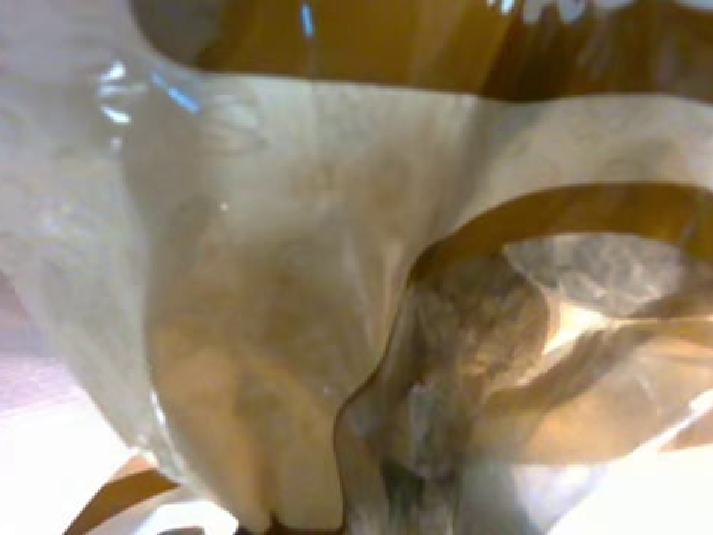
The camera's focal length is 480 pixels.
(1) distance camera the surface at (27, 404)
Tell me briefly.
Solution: About 165 mm from the camera.
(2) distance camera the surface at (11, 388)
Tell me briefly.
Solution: About 163 mm from the camera.
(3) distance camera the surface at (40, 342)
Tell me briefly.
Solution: About 154 mm from the camera.
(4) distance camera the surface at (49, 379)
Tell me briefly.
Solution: About 160 mm from the camera.
